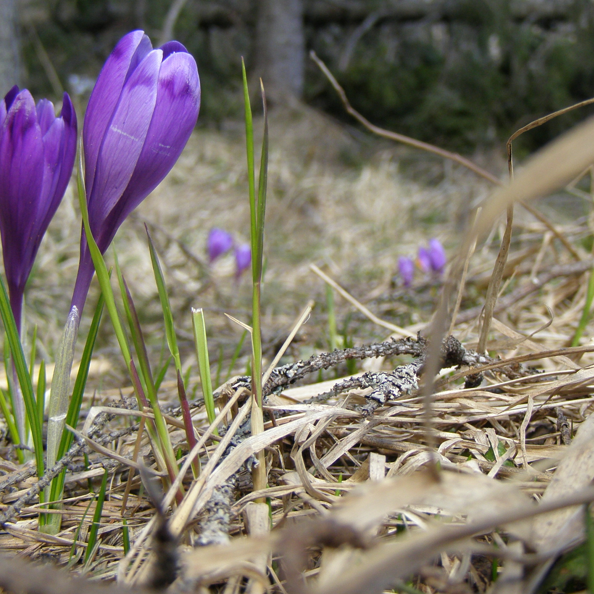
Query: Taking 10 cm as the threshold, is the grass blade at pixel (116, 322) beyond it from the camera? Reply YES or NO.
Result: YES
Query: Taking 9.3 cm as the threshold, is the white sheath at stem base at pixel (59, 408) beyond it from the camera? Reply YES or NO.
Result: YES
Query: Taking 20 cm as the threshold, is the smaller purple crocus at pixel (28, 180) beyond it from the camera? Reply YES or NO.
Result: NO
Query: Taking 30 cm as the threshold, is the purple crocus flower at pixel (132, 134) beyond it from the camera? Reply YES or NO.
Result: NO
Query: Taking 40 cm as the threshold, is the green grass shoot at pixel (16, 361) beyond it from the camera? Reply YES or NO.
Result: NO
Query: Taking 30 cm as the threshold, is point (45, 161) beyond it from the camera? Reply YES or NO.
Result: NO
